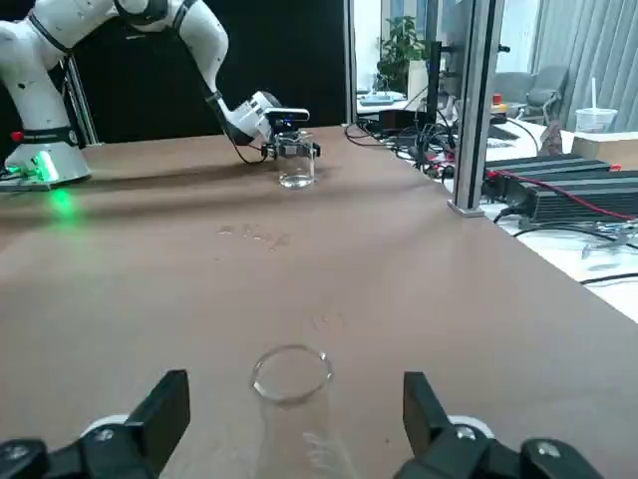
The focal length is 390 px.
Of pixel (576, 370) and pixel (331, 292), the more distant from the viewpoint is pixel (331, 292).
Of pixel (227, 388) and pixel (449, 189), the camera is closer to pixel (227, 388).
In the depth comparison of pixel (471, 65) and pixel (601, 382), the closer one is pixel (601, 382).
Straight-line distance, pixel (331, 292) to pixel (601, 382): 0.289 m.
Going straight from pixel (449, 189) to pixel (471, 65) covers 0.297 m.
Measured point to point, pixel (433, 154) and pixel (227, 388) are 0.939 m apart.
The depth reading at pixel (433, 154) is 1.108 m.
